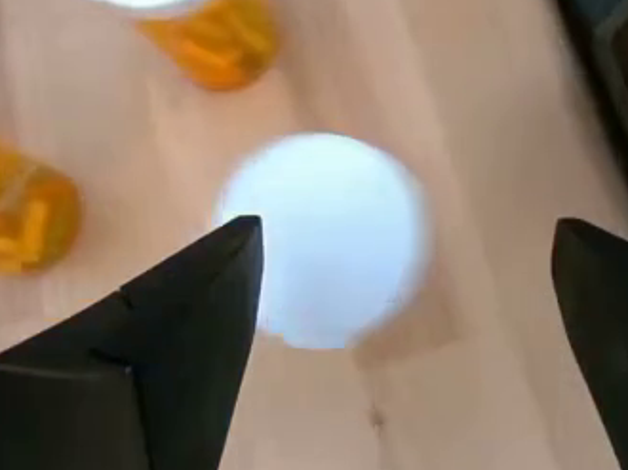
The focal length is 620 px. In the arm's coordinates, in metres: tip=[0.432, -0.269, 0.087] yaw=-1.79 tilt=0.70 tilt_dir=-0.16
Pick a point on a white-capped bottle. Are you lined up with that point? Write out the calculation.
White-capped bottle: at (314, 263)
Where the gripper would land if lowered vertically: (404, 273)
Offset right in the picture ≈ -0.019 m
Offset up in the picture ≈ 0.002 m
Picture right, in the arm's axes = (cos(yaw), sin(yaw)) = (cos(-1.79), sin(-1.79)) = (-0.217, -0.976)
Picture up, in the arm's axes = (-sin(yaw), cos(yaw)) = (0.976, -0.217)
Move = offset right × picture right + offset up × picture up = -0.019 × (-0.217, -0.976) + 0.002 × (0.976, -0.217) = (0.006, 0.018) m
Target = tip + move = (0.432, -0.269) + (0.006, 0.018) = (0.438, -0.251) m
Distance to move = √(0.006² + 0.018²) = 0.019 m
Lined up (within 0.02 m)? 0.019 < 0.02, so yes
